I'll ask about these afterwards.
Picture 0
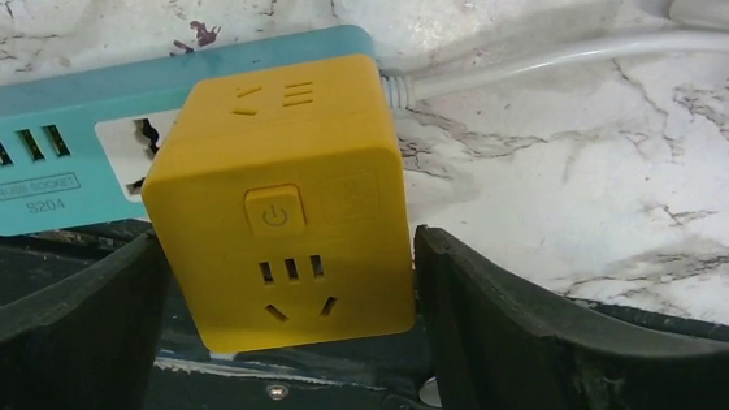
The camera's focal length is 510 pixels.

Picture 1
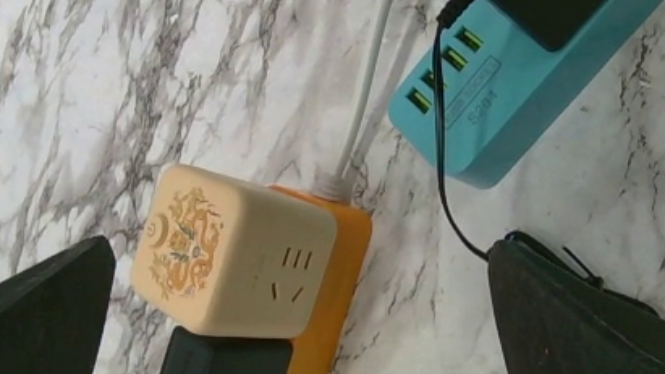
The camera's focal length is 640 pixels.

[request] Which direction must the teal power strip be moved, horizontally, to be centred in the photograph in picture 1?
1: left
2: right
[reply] 1
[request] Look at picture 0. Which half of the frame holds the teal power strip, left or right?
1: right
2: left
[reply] 2
